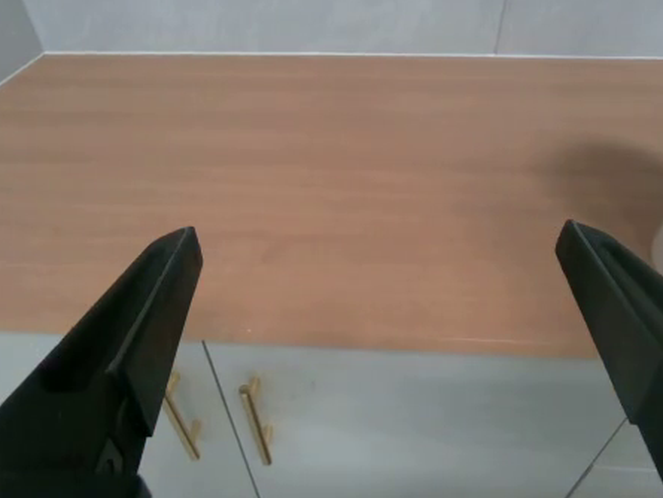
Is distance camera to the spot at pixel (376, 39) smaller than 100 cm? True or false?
True
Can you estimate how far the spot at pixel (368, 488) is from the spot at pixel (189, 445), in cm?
25.9
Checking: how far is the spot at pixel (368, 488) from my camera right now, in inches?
25.1
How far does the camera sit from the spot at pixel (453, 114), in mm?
648
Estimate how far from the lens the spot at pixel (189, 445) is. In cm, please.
52.2
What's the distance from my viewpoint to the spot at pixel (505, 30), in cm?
78.0
